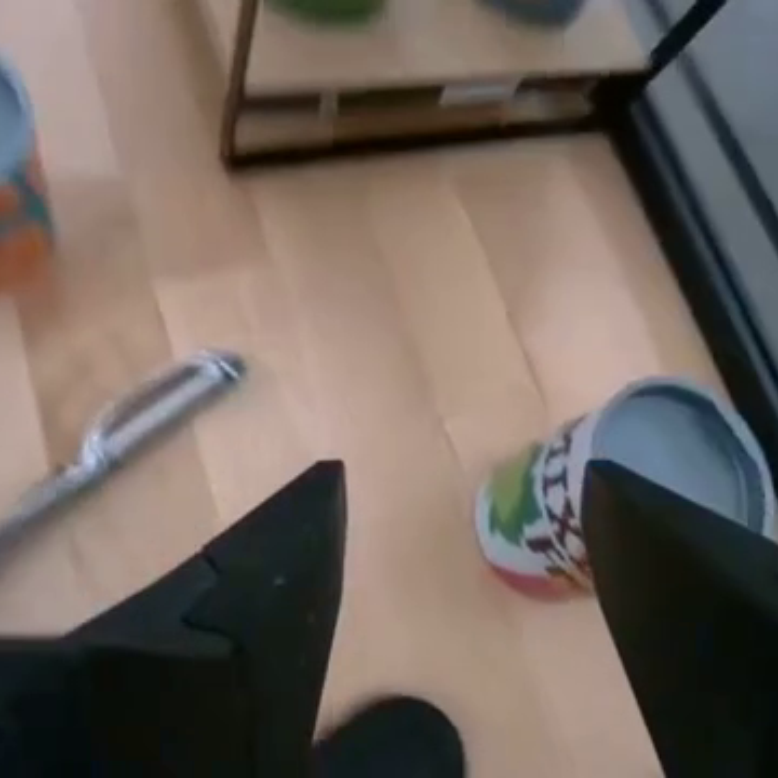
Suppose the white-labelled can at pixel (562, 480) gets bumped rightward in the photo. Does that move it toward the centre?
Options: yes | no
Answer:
no
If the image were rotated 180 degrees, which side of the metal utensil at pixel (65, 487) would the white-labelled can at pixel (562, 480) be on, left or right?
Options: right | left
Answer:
left
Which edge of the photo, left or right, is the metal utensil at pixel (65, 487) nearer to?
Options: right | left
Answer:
left
